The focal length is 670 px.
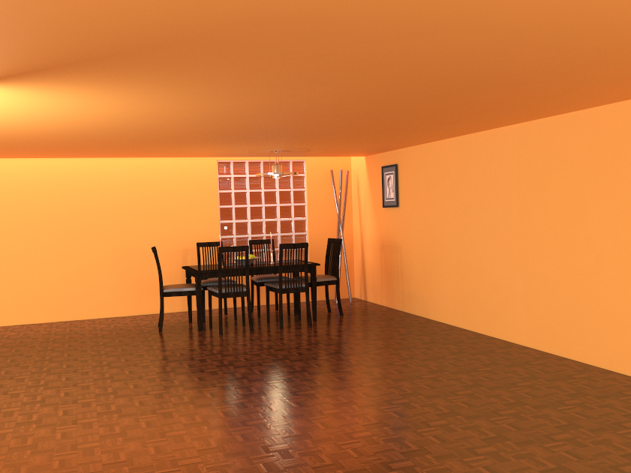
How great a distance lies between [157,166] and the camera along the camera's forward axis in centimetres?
742

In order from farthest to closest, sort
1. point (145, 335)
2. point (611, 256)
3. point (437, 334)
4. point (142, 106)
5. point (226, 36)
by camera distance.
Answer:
point (145, 335)
point (437, 334)
point (611, 256)
point (142, 106)
point (226, 36)

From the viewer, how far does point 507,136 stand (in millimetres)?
5239

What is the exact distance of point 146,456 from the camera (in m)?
3.05

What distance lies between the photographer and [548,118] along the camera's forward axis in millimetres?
4775

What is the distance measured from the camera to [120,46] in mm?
2385

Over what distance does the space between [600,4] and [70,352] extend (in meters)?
4.76

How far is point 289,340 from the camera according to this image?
5660 millimetres

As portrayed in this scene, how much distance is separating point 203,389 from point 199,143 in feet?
7.86

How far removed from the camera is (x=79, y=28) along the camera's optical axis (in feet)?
7.06

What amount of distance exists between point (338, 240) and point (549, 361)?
2804mm

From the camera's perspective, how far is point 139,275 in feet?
24.2

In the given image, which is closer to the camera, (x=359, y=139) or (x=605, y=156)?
(x=605, y=156)

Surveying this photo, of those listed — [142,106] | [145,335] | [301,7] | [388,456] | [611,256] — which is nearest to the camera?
[301,7]

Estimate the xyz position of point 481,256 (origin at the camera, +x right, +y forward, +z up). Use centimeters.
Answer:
(141, 565, -17)

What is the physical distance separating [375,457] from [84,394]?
2089mm

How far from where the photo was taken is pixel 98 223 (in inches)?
285

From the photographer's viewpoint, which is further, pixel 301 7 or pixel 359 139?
pixel 359 139

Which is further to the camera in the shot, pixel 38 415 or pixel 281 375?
pixel 281 375

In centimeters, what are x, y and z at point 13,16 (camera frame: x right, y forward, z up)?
(-91, 200, 66)

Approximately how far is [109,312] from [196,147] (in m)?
2.36

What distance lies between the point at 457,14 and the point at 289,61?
816 mm

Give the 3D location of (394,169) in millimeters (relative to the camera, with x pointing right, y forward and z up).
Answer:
(837, 7079, 710)
